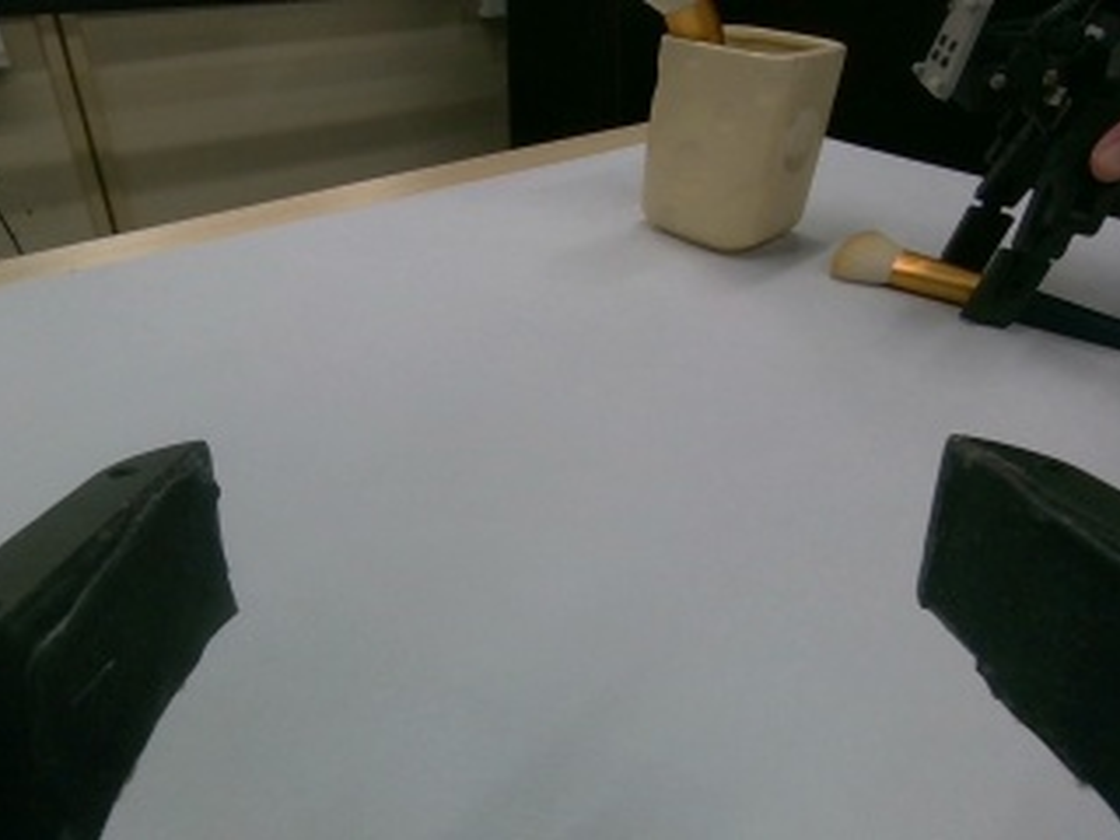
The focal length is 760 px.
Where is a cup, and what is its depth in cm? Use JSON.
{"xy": [747, 89], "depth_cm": 38.7}
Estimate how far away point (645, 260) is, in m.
0.434
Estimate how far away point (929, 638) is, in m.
0.217
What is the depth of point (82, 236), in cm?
139.4
